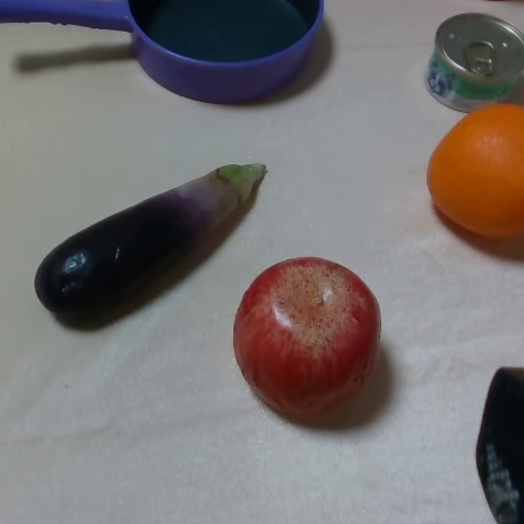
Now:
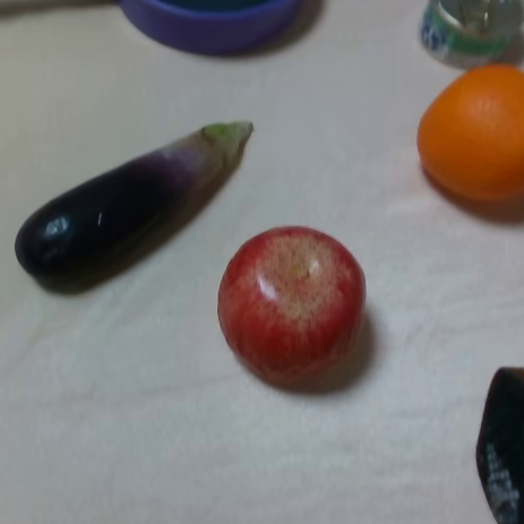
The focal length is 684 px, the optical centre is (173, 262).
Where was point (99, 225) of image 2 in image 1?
[116, 259]
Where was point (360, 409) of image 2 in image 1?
[379, 444]
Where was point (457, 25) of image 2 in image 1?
[462, 71]
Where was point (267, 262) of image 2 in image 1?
[281, 289]
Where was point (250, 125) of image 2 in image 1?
[263, 166]
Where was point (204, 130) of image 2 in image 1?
[218, 171]
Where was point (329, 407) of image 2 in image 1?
[348, 443]
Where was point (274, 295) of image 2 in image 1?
[289, 322]
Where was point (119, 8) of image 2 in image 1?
[136, 61]
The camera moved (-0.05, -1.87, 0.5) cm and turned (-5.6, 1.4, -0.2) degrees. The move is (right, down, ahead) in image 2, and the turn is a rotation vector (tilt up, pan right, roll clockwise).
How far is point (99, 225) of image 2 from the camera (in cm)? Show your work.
In image 1: (116, 259)
Lens distortion: small
With the camera's turn undone = (116, 259) rotated by (5.6, -1.4, 0.2) degrees = (99, 192)
Disparity in y = 192 - 225 = -33 px
Pixels from centre = 192 - 262 = -70 px
Depth = (focal length · move down - pixels from centre · move ahead) / disparity = (684 · (-1.87) - (-70) · 0.5) / (-33) = (-1279.08 - (-35)) / (-33) = -1244.08 / (-33) = 37.7 cm
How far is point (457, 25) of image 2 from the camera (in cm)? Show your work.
In image 1: (462, 71)
Lens distortion: small
With the camera's turn undone = (462, 71) rotated by (5.6, -1.4, 0.2) degrees = (452, 0)
Disparity in y = 0 - 25 = -25 px
Pixels from centre = 0 - 262 = -262 px
Depth = (focal length · move down - pixels from centre · move ahead) / disparity = (684 · (-1.87) - (-262) · 0.5) / (-25) = (-1279.08 - (-131)) / (-25) = -1148.08 / (-25) = 45.9 cm
